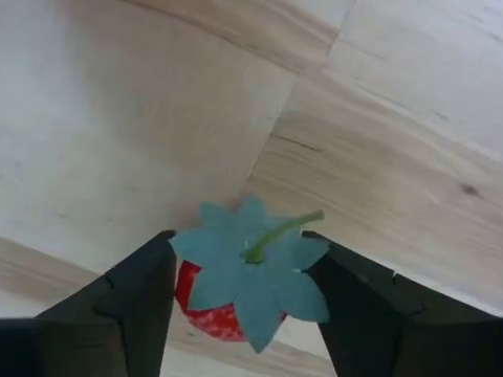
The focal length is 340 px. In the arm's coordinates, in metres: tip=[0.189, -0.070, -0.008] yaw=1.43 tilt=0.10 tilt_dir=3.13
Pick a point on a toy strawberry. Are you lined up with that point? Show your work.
Toy strawberry: at (244, 284)
Spot straight below the gripper: (246, 245)
Error right in the image ≈ -0.002 m
Error up in the image ≈ -0.004 m
Image right, in the arm's axes = (cos(yaw), sin(yaw)) = (cos(1.43), sin(1.43)) = (0.140, 0.990)
Image up, in the arm's axes = (-sin(yaw), cos(yaw)) = (-0.990, 0.140)
Move = error right · image right + error up · image up = -0.002 · (0.140, 0.990) + (-0.004) · (-0.990, 0.140) = (0.004, -0.003) m
New position = tip + move = (0.189, -0.070) + (0.004, -0.003) = (0.193, -0.073) m
Distance to move = √(0.004² + (-0.003)²) = 0.005 m
Lined up (within 0.02 m)? 0.005 < 0.02, so yes
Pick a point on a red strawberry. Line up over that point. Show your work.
Red strawberry: at (214, 320)
Spot straight below the gripper: (246, 245)
Error right in the image ≈ -0.010 m
Error up in the image ≈ -0.016 m
Image right, in the arm's axes = (cos(yaw), sin(yaw)) = (cos(1.43), sin(1.43)) = (0.140, 0.990)
Image up, in the arm's axes = (-sin(yaw), cos(yaw)) = (-0.990, 0.140)
Move = error right · image right + error up · image up = -0.010 · (0.140, 0.990) + (-0.016) · (-0.990, 0.140) = (0.014, -0.012) m
New position = tip + move = (0.189, -0.070) + (0.014, -0.012) = (0.203, -0.082) m
Distance to move = √(0.014² + (-0.012)²) = 0.018 m
Lined up already (within 0.02 m)? 0.018 < 0.02, so yes
